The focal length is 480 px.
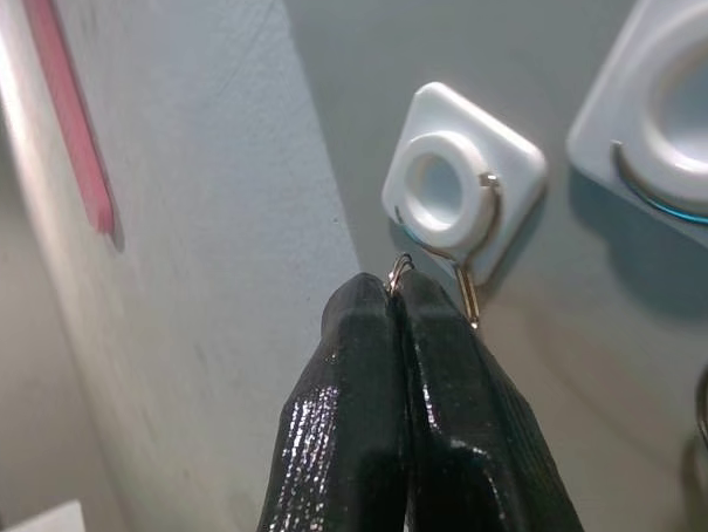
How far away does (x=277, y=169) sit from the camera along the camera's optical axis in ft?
0.645

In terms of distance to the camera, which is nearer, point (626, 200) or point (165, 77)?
point (626, 200)

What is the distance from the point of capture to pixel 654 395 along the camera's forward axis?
9.0 cm

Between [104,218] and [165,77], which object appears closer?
[165,77]

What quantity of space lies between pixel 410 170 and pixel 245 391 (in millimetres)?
240

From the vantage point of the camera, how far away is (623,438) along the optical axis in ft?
0.321

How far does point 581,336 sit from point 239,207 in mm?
179

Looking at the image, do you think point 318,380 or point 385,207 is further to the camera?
point 385,207

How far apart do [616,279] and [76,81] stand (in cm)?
50.3

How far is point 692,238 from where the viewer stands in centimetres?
7.9

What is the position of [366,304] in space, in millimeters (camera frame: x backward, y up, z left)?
(-80, -6, -2)

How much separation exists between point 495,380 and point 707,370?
0.147 feet

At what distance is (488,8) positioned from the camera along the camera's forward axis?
100 mm

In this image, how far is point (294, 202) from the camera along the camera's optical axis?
0.194 metres

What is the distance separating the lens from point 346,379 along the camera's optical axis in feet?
0.209

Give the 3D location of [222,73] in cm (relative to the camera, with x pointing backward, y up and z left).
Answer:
(-20.8, 8.5, 5.8)

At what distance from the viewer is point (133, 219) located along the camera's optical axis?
417 mm

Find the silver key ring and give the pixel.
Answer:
(400, 267)
